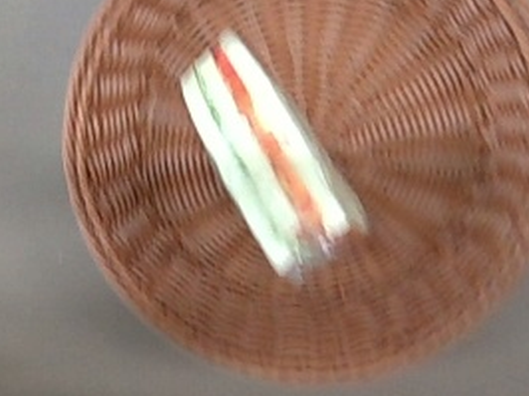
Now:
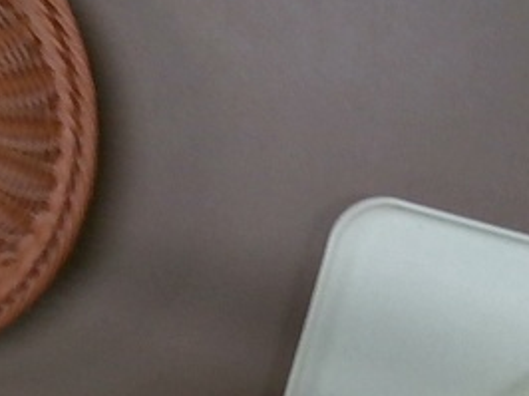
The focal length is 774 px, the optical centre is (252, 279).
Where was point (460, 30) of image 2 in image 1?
out of view
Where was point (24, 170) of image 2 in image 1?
[453, 147]
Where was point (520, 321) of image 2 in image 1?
out of view
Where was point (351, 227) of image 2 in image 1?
out of view
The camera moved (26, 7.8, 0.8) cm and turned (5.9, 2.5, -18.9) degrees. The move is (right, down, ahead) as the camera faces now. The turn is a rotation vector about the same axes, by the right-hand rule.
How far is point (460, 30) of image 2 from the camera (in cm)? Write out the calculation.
Same point in image 1: out of view, so can't triangulate
Depth by eye: about 45.3 cm
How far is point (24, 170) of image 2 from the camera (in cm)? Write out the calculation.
Same point in image 1: (453, 147)
Lens distortion: small
With the camera's turn undone = (453, 147) rotated by (-5.9, -2.5, 18.9) degrees = (435, 293)
Parallax in x = 435 - 24 = 411 px
Pixels from centre = 435 - 252 = 183 px
Depth = (focal length * move right - pixels from centre * move ahead) / parallax = (774 * 26 - 183 * 0.8) / 411 = (20124 - 146.4) / 411 = 19977.6 / 411 = 48.6 cm
